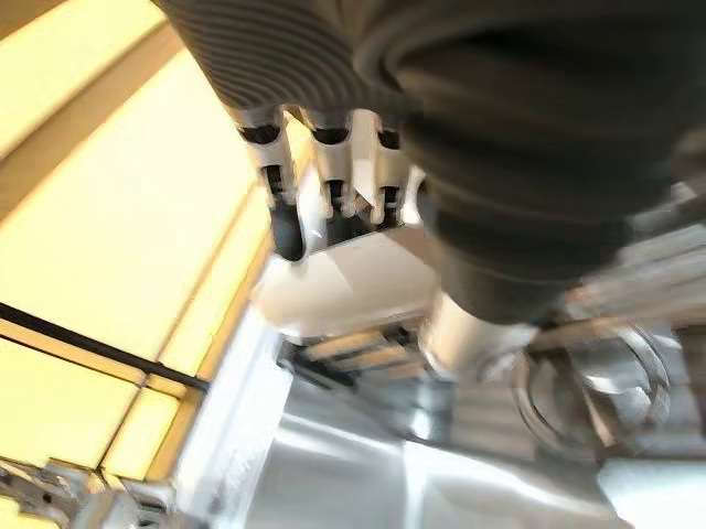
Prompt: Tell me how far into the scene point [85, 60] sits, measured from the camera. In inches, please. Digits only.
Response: 13.3

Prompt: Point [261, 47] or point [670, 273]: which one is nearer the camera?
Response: point [261, 47]

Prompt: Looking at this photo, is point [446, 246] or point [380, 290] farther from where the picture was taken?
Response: point [380, 290]

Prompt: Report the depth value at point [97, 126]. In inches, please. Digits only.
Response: 13.0

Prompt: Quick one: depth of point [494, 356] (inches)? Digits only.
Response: 4.3

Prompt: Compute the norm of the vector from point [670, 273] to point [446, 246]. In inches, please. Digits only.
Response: 7.6

